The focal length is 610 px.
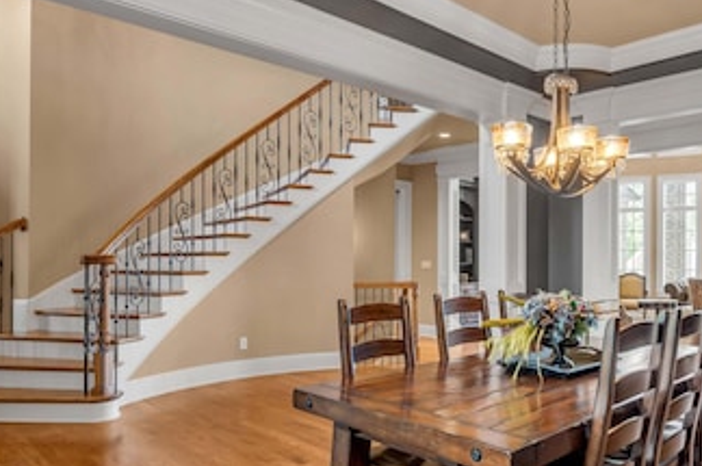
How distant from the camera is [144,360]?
5.57 metres

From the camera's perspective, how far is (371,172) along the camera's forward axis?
23.3 feet

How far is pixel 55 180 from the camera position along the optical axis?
20.5 feet

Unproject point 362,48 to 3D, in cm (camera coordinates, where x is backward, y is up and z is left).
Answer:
(-400, 117, -11)

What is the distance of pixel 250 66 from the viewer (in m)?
7.39

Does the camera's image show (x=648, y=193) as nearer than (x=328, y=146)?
No

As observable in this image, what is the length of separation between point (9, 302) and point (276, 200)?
2612 millimetres

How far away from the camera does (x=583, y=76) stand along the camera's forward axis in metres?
4.91

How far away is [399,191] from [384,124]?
11.2 ft

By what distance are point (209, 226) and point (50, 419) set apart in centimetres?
267

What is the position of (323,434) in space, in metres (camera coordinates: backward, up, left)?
(-4.16, -1.38, 0.16)

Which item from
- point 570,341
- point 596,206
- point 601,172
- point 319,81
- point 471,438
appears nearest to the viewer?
point 471,438

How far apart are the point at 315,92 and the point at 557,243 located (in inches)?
125

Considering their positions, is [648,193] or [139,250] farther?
[648,193]

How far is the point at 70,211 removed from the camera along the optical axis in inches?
251

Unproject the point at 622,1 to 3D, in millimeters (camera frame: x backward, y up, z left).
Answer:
(-3763, 1505, -1775)

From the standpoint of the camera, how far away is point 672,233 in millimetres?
11023

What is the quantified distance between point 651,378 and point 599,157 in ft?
5.46

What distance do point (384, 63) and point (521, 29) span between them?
3.54ft

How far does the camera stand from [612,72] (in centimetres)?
477

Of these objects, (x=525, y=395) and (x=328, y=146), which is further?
(x=328, y=146)

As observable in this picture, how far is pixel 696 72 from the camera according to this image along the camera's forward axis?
4490mm

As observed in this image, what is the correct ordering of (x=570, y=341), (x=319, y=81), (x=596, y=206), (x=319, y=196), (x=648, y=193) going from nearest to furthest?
(x=570, y=341) < (x=596, y=206) < (x=319, y=196) < (x=319, y=81) < (x=648, y=193)
